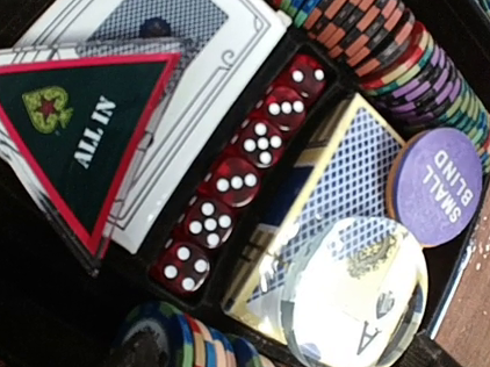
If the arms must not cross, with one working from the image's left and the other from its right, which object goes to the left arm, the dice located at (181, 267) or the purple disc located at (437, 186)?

The dice

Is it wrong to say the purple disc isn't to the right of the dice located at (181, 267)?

Yes

